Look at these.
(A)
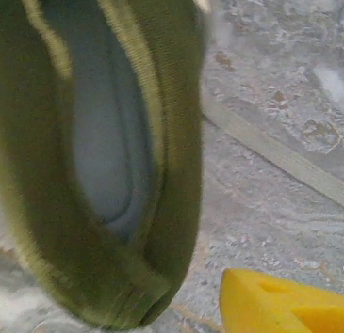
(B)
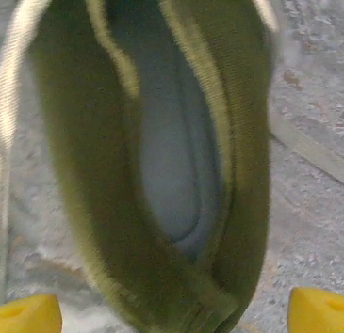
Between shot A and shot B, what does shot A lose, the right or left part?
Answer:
left
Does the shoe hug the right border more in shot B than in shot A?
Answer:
yes
